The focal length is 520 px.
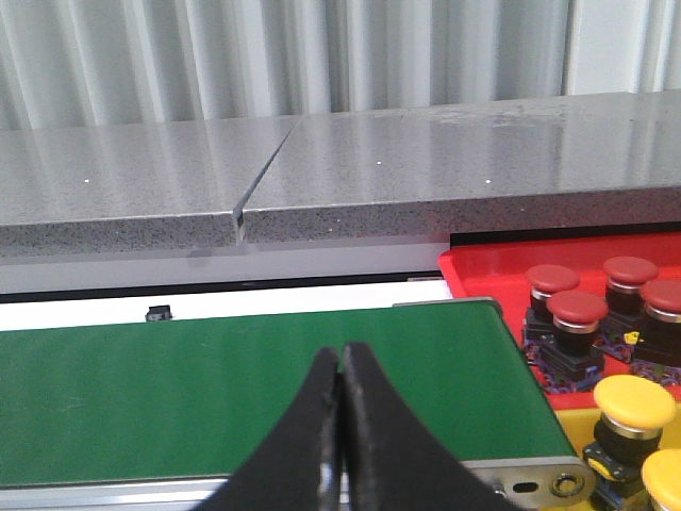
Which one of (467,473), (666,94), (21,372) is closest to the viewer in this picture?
(467,473)

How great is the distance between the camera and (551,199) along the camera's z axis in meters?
0.514

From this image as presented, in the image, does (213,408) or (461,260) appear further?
(461,260)

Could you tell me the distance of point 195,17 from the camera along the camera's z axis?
970mm

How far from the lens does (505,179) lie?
56.5cm

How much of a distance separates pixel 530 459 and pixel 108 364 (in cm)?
26.0

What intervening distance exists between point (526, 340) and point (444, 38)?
2.489ft

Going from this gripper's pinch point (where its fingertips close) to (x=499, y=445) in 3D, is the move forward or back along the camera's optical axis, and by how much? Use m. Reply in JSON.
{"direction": "forward", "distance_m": 0.139}

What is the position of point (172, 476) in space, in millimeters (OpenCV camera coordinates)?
(-83, 112, 254)

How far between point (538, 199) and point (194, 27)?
2.461ft

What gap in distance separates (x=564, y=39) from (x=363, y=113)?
408 millimetres

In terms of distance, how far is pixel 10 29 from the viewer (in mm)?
977

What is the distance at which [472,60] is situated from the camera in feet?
3.340

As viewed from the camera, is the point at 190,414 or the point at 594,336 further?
the point at 594,336

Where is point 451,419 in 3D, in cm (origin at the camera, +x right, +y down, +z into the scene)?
(5.6, 9.2, 27.4)

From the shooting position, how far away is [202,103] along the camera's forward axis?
40.81 inches

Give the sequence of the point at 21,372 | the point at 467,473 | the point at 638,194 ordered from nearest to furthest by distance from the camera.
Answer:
the point at 467,473, the point at 21,372, the point at 638,194

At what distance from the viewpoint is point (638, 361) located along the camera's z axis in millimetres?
369

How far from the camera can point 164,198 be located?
58.6 centimetres

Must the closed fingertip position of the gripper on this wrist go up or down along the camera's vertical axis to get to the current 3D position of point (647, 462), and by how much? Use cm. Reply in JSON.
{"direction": "down", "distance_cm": 6.5}

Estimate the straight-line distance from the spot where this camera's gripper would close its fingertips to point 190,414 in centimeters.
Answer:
20.5

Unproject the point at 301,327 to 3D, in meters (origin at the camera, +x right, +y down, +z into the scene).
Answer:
(-0.030, 0.058, 0.365)

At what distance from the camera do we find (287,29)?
3.303 ft

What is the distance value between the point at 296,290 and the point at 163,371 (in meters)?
0.243

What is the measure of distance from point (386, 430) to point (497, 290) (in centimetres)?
47.7

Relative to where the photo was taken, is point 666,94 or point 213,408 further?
point 666,94

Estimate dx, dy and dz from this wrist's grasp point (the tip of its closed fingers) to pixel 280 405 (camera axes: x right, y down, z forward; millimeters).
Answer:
(-37, 58, 177)
